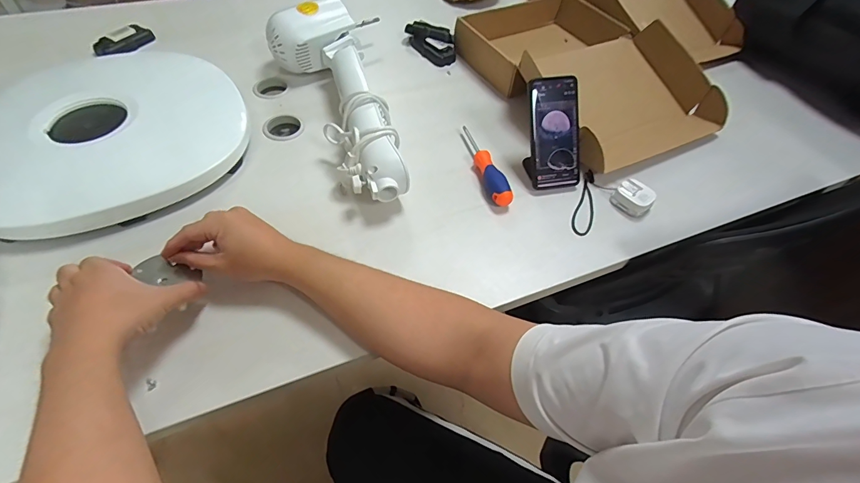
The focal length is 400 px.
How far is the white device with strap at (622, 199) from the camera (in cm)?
59.9
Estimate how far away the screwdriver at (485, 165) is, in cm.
64.0
